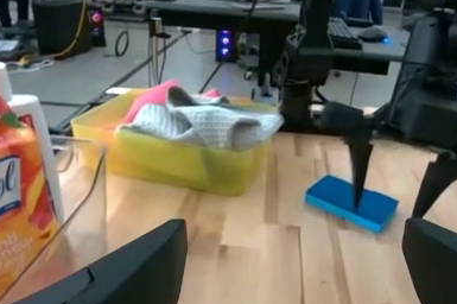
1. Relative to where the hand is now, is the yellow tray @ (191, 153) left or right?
left
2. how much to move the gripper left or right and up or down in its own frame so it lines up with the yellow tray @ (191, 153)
left by 4.0 in, down by 3.7 in
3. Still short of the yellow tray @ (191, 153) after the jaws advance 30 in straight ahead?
no
